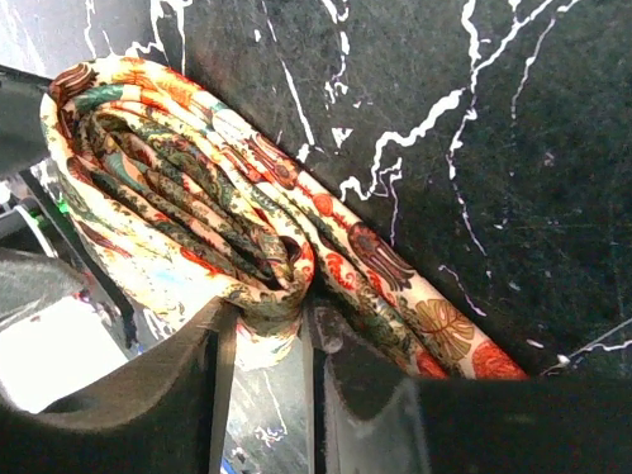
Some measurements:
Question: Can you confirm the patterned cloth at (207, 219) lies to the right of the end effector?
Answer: No

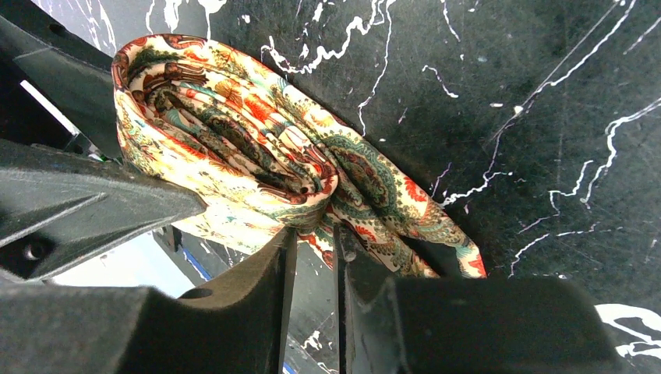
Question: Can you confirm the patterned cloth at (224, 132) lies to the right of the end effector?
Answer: No

